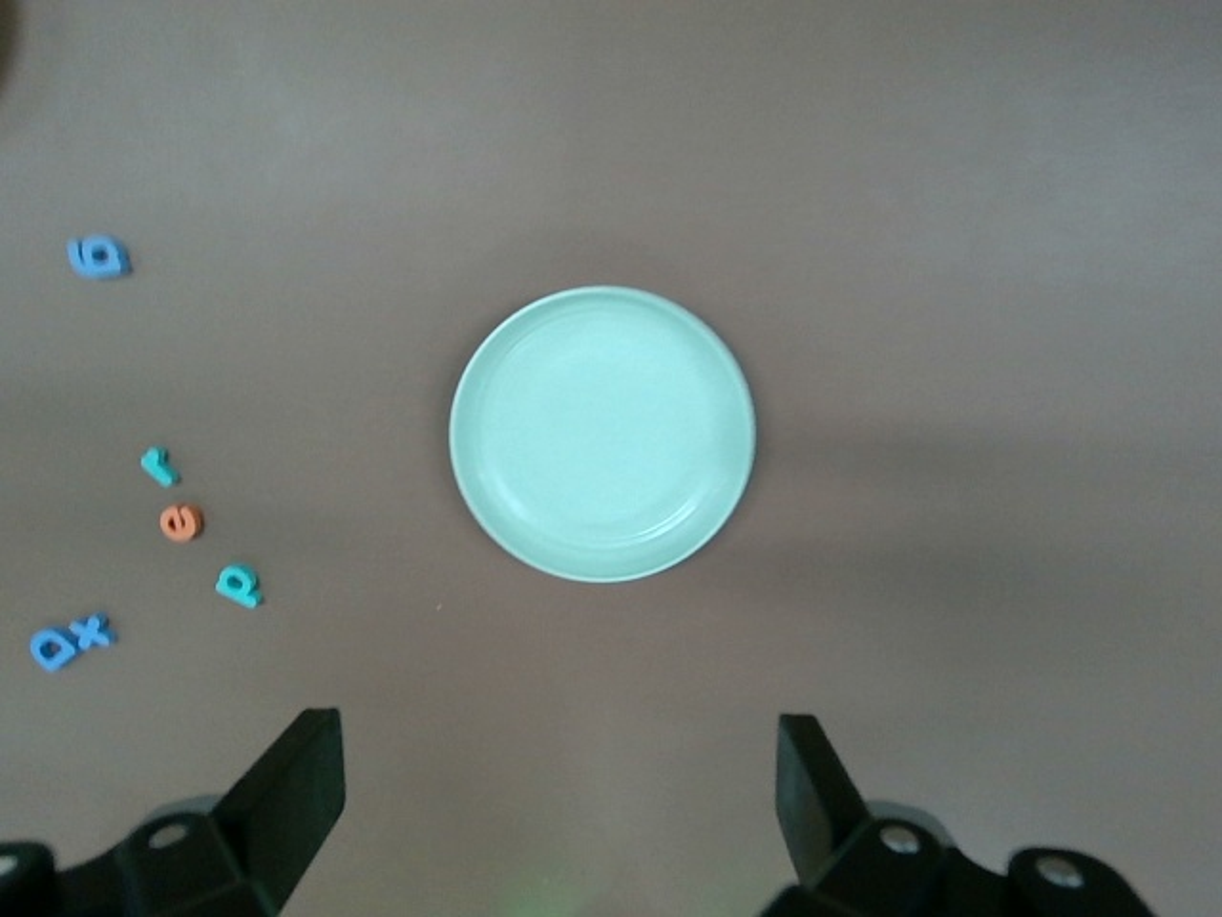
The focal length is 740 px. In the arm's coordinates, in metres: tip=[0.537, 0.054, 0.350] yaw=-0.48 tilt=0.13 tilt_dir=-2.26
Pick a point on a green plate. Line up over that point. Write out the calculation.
Green plate: pixel (604, 419)
Going straight down, the gripper lands at: (608, 425)
Gap right in the image ≈ -0.003 m
Gap up in the image ≈ 0.005 m
Image right, in the arm's axes = (cos(yaw), sin(yaw)) = (cos(-0.48), sin(-0.48)) = (0.887, -0.462)
Image up, in the arm's axes = (-sin(yaw), cos(yaw)) = (0.462, 0.887)
Move = gap right * image right + gap up * image up = -0.003 * (0.887, -0.462) + 0.005 * (0.462, 0.887) = (0.000, 0.006) m
Target = tip + move = (0.537, 0.054) + (0.000, 0.006) = (0.537, 0.060) m
Length of the move = sqrt(0.000^2 + 0.006^2) = 0.006 m
Lined up to begin with (within 0.02 m)? 0.006 < 0.02, so yes
